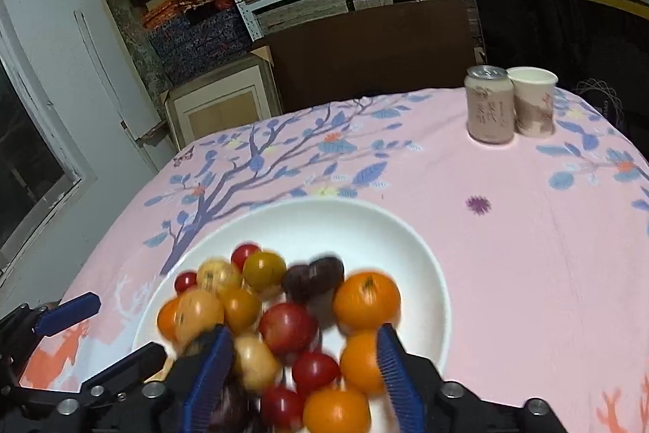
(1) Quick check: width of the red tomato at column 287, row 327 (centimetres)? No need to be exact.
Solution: It's about 3 centimetres across.
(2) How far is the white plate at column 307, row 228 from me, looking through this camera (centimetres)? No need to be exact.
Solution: 29 centimetres from the camera.
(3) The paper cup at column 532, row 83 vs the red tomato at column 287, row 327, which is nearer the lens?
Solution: It looks like the red tomato is nearer.
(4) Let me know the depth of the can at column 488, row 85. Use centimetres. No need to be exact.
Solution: About 27 centimetres.
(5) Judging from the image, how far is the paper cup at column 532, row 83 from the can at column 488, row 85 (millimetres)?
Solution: Roughly 63 millimetres in a straight line.
